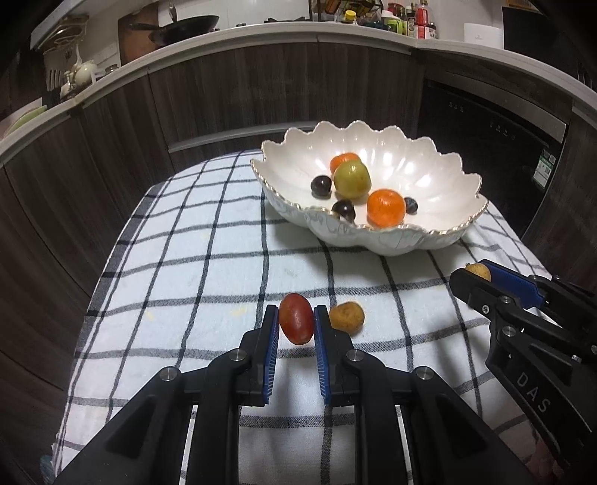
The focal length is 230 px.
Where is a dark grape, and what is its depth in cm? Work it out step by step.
Location: (343, 207)
Edges: (336, 202), (355, 214)
Span in pixels = sqrt((355 - 336)**2 + (214 - 202)**2) = 22 px
Real span ~ 2.4 cm
Depth = focal length * real span / span in pixels = 230 * 2.4 / 22 = 25.1 cm
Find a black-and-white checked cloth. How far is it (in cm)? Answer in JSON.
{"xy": [204, 253], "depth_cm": 23.7}
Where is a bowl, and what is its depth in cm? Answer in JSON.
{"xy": [407, 165], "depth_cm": 31.2}
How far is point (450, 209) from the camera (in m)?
0.233
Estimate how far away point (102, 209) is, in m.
0.733
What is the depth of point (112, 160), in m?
0.679
